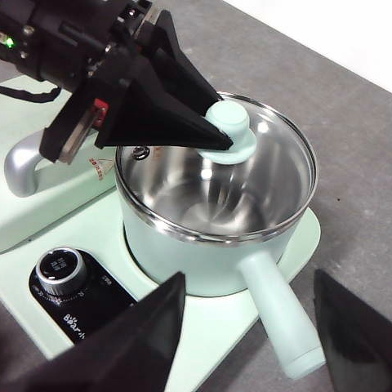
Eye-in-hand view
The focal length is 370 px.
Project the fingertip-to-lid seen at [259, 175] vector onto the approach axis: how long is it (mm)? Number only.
217
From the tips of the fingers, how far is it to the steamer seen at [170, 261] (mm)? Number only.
163
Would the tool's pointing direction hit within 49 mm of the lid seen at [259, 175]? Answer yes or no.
Yes.
